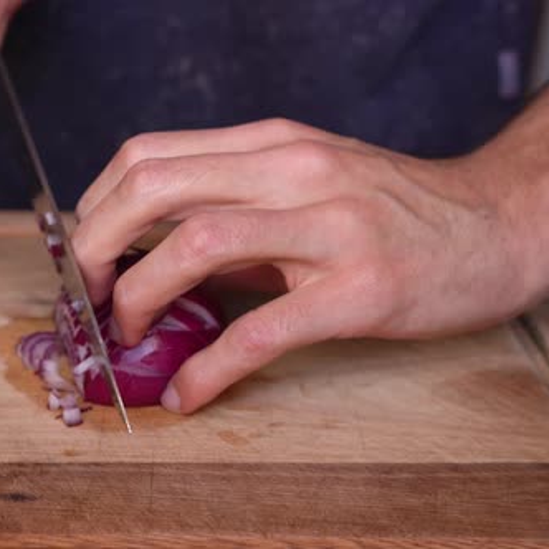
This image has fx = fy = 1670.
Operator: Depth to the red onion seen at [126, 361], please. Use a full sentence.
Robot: From where the picture was taken, the red onion seen at [126, 361] is about 585 mm away.
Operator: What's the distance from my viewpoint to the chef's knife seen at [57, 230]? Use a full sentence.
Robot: The range from the camera to the chef's knife seen at [57, 230] is 605 mm.
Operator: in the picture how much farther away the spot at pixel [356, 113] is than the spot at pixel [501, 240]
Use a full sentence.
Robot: The spot at pixel [356, 113] is more remote from the camera than the spot at pixel [501, 240] by 162 mm.
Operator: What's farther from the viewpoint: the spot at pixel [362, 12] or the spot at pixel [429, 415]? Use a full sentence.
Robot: For the spot at pixel [362, 12] versus the spot at pixel [429, 415], the deeper object is the spot at pixel [362, 12].
